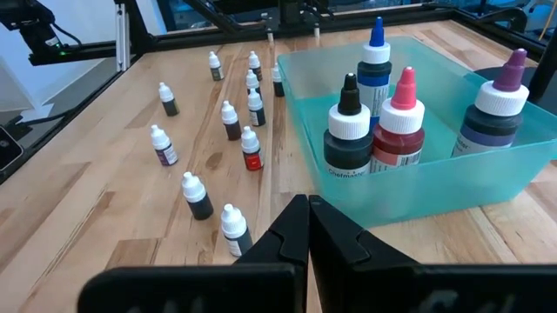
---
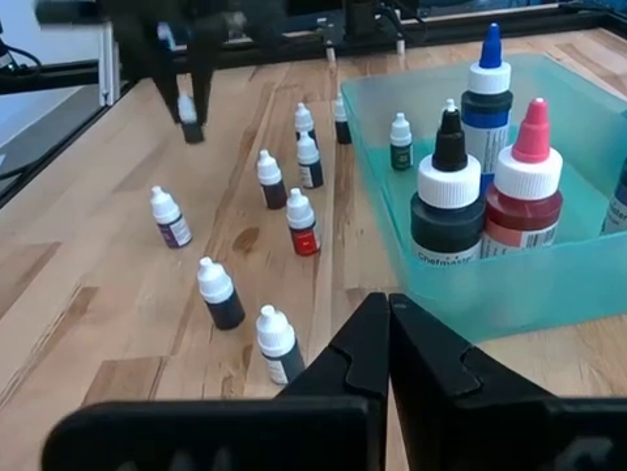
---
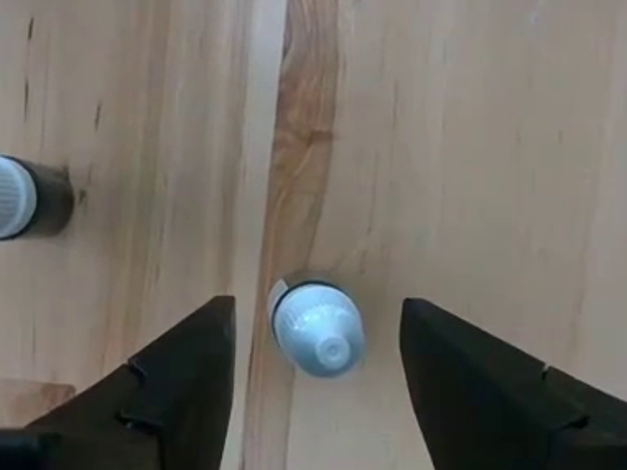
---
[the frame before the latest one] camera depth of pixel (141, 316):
0.278 metres.
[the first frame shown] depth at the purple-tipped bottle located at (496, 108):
0.186 metres.
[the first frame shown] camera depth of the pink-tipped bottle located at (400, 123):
0.178 metres.
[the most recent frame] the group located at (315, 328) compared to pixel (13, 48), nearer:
The group located at (315, 328).
